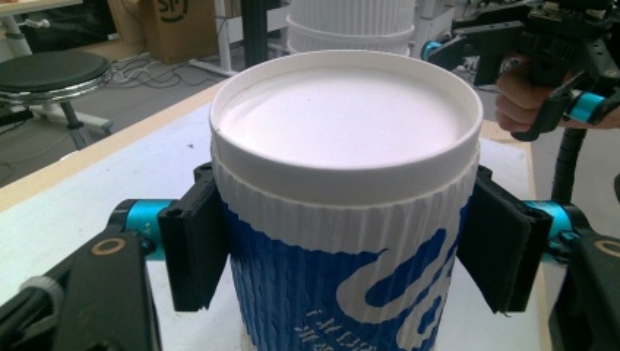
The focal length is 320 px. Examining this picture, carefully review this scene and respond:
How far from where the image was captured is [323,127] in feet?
0.25

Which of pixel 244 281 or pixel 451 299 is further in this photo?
pixel 451 299

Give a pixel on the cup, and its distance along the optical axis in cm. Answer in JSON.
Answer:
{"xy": [344, 212], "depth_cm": 5.9}

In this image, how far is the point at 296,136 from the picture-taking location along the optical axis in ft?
0.24

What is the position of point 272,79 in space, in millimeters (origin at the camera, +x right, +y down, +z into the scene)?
(-11, -29, 96)

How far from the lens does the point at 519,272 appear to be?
0.07 metres

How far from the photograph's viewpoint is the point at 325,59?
10.0 cm

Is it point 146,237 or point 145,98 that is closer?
point 146,237

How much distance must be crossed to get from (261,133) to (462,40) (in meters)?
0.23

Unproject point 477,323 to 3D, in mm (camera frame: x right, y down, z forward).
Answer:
(139, 124, 263)

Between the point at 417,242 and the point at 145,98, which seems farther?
the point at 145,98

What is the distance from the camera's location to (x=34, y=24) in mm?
1487

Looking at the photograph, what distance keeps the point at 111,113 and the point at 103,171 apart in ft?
5.55

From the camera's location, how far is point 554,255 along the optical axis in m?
0.07

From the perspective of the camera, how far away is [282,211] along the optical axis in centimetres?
6.3

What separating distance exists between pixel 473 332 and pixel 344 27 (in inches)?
9.95

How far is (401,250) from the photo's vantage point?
65 mm

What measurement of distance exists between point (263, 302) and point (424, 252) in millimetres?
41
